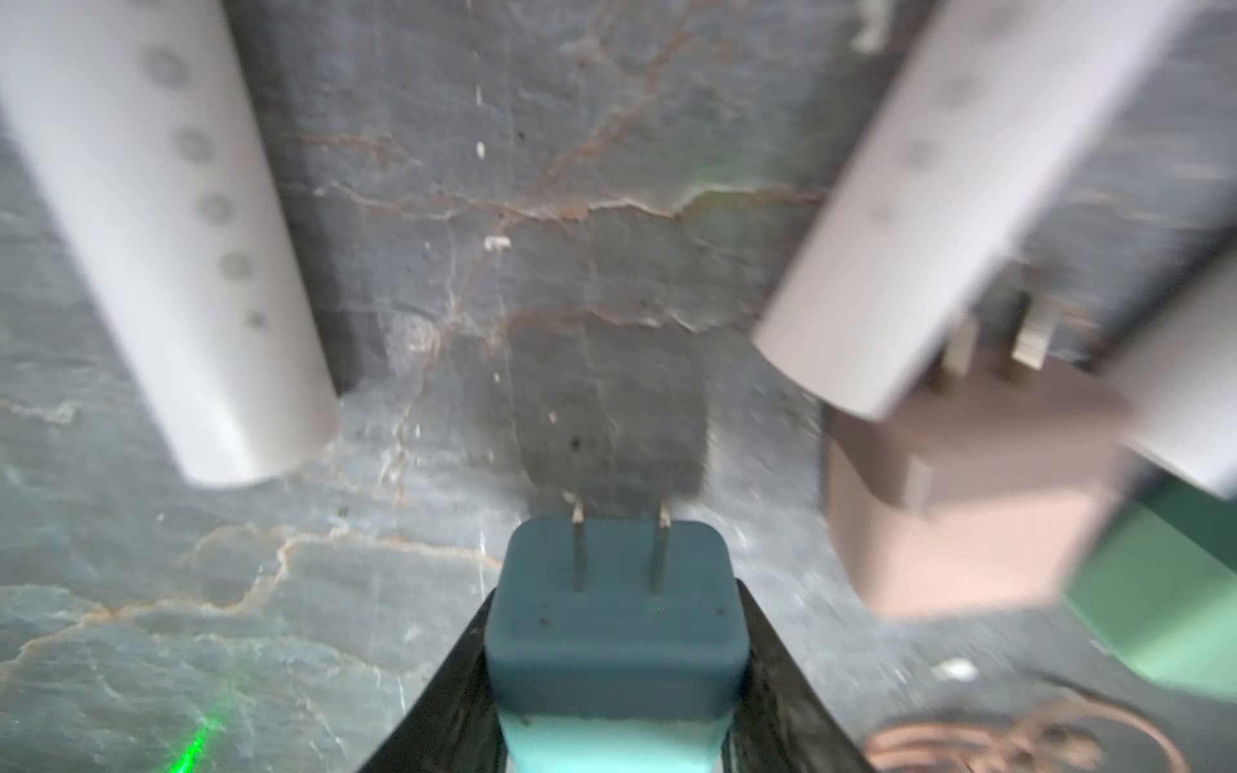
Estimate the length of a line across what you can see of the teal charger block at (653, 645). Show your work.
Actual span ≈ 4.3 cm
Edge pixels: (484, 645), (750, 645)
Span in pixels = 750 - 484 = 266 px
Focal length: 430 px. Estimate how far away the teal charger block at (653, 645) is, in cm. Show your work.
Distance = focal length × actual span / span in pixels = 430 × 4.3 / 266 = 7.0 cm
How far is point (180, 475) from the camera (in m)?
0.101
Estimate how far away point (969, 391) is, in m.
0.077
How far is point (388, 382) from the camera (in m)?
0.092
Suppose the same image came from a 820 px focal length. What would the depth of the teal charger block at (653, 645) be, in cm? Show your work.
Distance = focal length × actual span / span in pixels = 820 × 4.3 / 266 = 13.3 cm
